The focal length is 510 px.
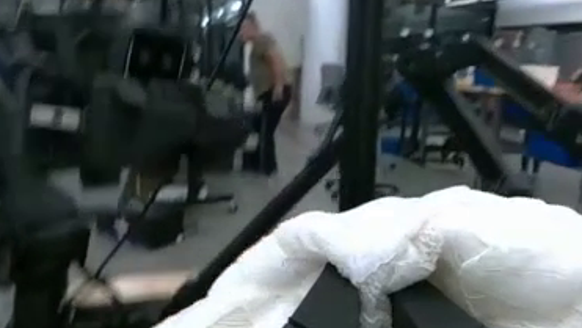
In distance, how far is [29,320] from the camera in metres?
0.549

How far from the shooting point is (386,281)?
0.089 m

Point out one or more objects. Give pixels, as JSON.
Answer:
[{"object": "white cloth", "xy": [363, 314]}]

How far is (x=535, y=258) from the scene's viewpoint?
94 mm

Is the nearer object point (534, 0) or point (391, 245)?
point (391, 245)

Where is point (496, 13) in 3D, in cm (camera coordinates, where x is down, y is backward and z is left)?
(-170.5, -569.3, -233.4)

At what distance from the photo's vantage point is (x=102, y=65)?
416 millimetres

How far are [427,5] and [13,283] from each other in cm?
553.7

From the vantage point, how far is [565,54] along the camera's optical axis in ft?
16.969

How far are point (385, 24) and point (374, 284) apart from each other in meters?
0.536

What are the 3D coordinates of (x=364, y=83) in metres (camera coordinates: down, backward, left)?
(-0.091, -0.582, -0.085)

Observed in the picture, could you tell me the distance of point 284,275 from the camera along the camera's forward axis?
0.349 feet

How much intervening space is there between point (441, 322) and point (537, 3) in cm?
620.7

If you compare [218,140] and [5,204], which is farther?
[5,204]

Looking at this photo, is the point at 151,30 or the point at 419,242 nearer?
the point at 419,242

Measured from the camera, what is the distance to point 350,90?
0.589 meters

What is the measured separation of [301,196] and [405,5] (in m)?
5.243

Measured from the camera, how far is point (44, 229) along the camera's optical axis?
1.750ft
